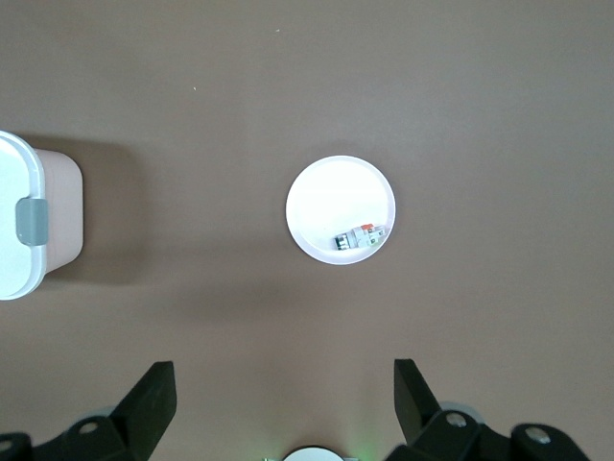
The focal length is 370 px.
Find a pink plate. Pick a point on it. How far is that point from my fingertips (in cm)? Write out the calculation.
Where the fingertips would meet: pixel (284, 367), depth ≈ 16.4 cm
Pink plate: pixel (326, 197), depth ≈ 63.9 cm
Forward = object depth - fingertip depth = 63.9 - 16.4 = 47.5 cm
Right of the fingertips ≈ 4.1 cm
Down from the fingertips ≈ -11.9 cm
Distance = sqrt(forward^2 + right^2 + down^2) = sqrt(47.5^2 + 4.1^2 + (-11.9)^2) = 49.1 cm
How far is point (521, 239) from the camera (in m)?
0.64
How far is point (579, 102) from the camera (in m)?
0.60
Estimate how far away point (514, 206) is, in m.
0.64
